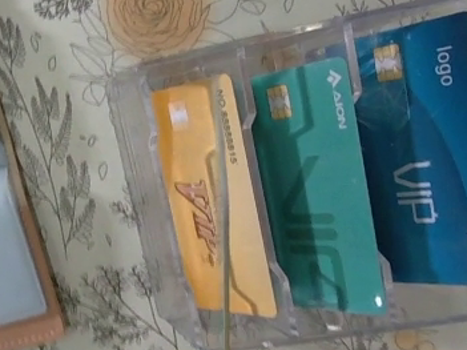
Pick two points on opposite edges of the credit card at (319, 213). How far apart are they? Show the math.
Real size ≈ 8.4 cm
Endpoints: (295, 68), (335, 309)
Size in pixels = sqrt((335 - 295)^2 + (309 - 68)^2) = 244 px
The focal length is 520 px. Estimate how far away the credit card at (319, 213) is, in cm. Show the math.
Distance from the camera = focal length * real size / size in pixels = 520 * 8.4 / 244 = 17.9 cm
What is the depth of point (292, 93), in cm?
17.3
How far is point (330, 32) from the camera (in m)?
0.158
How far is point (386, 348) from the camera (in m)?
0.233
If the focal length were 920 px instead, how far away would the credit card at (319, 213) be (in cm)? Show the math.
Distance from the camera = focal length * real size / size in pixels = 920 * 8.4 / 244 = 31.7 cm
